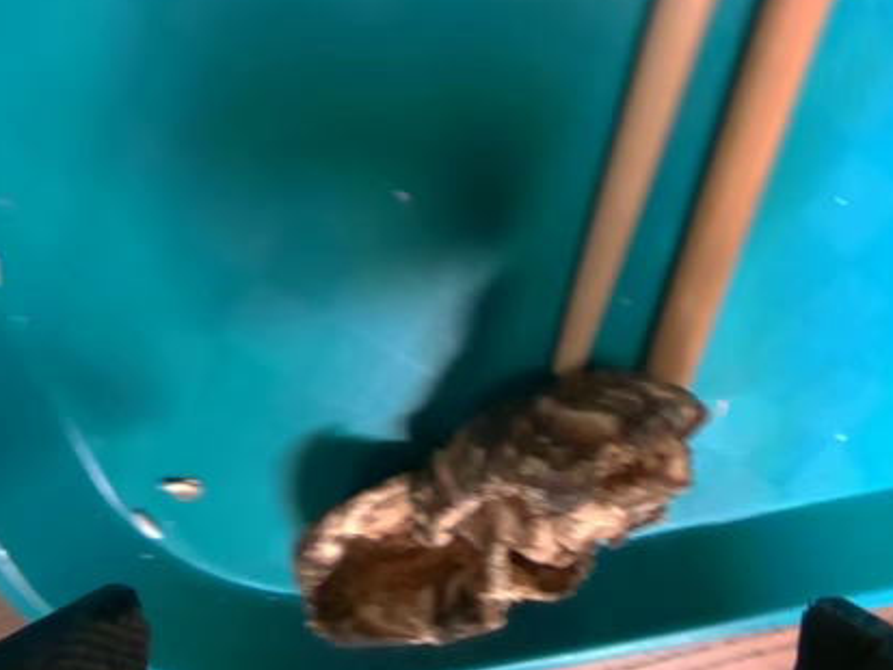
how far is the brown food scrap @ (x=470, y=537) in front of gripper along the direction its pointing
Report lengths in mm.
15 millimetres ahead.
